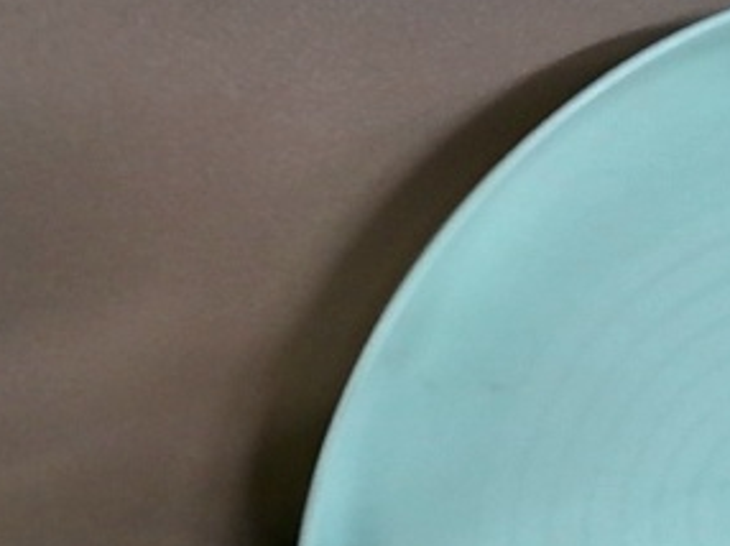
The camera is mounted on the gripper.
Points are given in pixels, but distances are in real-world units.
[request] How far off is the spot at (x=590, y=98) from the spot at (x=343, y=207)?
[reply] 3.9 centimeters
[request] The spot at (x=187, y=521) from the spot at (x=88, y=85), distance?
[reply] 6.5 centimeters
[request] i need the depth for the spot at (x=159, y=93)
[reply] 13.2 centimeters
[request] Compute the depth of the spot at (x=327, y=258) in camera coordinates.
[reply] 14.5 centimeters
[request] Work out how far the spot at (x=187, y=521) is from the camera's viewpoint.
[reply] 14.9 centimeters
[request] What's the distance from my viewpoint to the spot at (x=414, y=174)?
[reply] 14.5 centimeters
